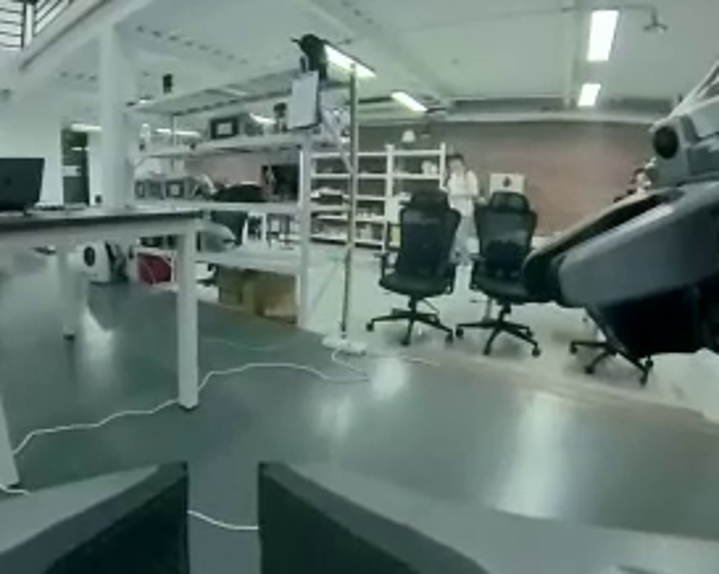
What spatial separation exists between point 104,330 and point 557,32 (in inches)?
179.32

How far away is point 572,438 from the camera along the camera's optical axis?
144.0cm

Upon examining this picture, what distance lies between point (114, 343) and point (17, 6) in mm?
5116

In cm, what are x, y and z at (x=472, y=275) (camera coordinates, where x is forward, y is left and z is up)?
(322.4, -88.2, 8.9)

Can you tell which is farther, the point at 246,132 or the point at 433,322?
the point at 433,322

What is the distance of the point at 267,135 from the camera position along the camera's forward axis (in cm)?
221.6

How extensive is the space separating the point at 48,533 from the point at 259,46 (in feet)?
15.521

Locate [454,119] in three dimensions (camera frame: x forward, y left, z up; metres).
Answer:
(5.865, -1.490, 2.429)

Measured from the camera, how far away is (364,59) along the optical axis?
4182mm

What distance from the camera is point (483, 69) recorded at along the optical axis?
479.1cm

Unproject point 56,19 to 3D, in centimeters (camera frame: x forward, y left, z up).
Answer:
(272.7, 284.5, 280.3)

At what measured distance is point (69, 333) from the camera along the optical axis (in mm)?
1797

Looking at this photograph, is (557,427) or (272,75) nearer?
(557,427)

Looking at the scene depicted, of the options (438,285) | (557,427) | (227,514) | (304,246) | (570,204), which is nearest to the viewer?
(227,514)

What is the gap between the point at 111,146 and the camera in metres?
2.791

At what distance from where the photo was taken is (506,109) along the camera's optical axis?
223.54 inches

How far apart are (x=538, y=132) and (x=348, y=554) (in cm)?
647.4

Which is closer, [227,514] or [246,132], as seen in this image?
[227,514]

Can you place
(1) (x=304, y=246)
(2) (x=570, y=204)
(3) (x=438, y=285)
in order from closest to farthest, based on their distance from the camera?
(1) (x=304, y=246) → (3) (x=438, y=285) → (2) (x=570, y=204)

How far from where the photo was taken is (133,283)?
3.018 m

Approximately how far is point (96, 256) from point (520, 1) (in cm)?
415.1

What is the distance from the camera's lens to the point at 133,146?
2.908m

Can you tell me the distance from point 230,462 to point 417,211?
2.620 m
